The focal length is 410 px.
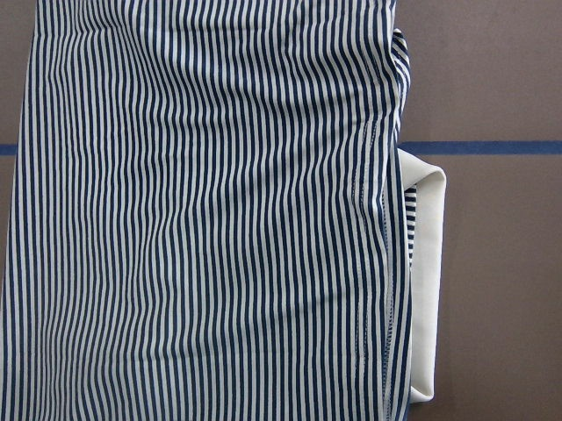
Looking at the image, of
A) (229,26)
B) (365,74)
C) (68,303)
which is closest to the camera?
(365,74)

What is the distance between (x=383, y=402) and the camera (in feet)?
0.938

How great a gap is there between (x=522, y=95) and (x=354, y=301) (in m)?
0.190

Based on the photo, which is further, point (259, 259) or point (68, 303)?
point (68, 303)

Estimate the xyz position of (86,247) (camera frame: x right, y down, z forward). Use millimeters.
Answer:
(-158, 31, 327)

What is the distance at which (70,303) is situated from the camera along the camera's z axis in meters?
0.328

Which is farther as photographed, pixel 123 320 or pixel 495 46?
pixel 123 320

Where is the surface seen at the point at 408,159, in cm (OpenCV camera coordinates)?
(8.7, -3.5, 28.0)

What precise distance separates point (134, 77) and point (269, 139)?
119 millimetres

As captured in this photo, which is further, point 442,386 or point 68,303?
point 68,303

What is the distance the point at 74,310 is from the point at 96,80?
186mm

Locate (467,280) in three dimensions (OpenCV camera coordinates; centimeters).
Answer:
(13.3, 5.1, 29.1)

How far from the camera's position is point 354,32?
28.3 cm

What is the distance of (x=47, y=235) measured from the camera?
33.3cm

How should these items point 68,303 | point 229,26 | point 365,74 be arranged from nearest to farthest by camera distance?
point 365,74 → point 229,26 → point 68,303

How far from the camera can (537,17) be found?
288mm

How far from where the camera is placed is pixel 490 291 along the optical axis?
28.8cm

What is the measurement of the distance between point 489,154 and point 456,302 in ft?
0.355

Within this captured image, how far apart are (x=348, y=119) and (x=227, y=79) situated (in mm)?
95

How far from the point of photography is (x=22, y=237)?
33.7 cm

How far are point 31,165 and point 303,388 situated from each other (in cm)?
28.3

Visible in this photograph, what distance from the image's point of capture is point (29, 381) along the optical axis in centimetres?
33.0

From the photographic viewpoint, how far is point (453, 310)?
0.956 ft
